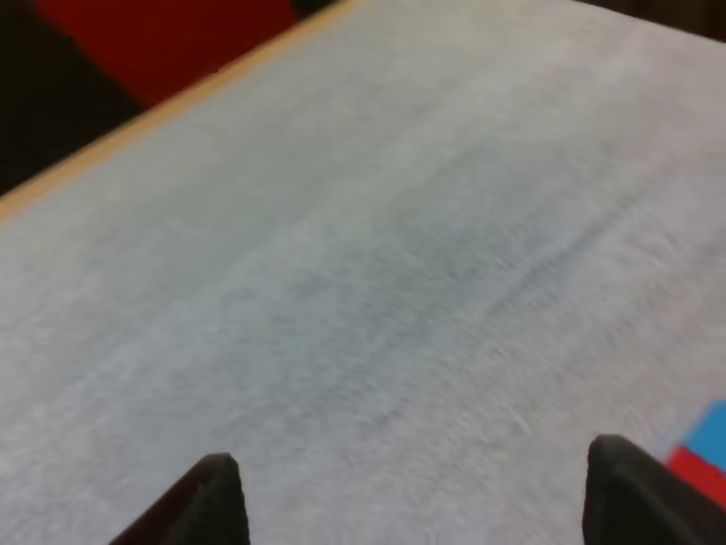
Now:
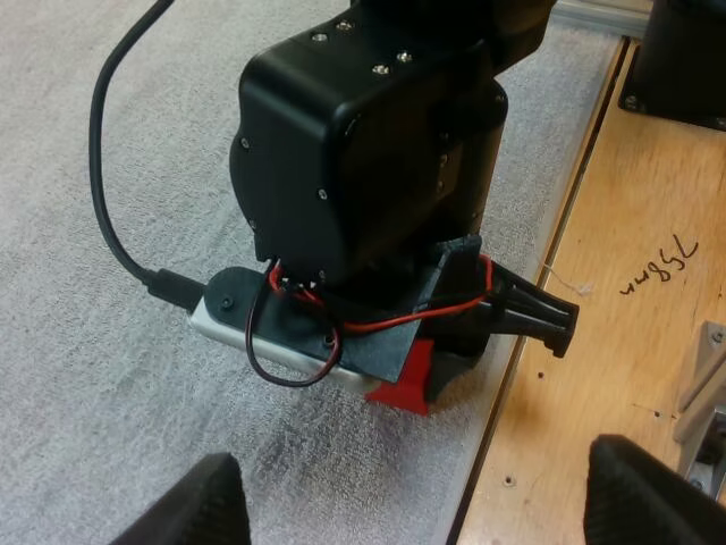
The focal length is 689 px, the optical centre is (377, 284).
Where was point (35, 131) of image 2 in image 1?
[358, 174]
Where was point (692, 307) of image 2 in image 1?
out of view
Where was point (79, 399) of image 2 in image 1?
[342, 424]
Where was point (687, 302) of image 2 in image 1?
out of view
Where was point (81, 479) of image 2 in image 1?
[327, 500]
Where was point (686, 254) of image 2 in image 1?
out of view
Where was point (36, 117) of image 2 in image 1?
[361, 162]
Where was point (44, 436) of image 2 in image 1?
[306, 449]
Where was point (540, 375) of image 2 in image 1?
out of view
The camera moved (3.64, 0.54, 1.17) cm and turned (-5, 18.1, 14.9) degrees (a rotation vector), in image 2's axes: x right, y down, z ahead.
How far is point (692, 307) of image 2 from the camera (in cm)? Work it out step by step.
Same point in image 1: out of view, so can't triangulate
Estimated depth ≈ 42.1 cm
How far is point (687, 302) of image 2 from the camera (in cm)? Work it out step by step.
Same point in image 1: out of view, so can't triangulate
Estimated depth ≈ 42.3 cm
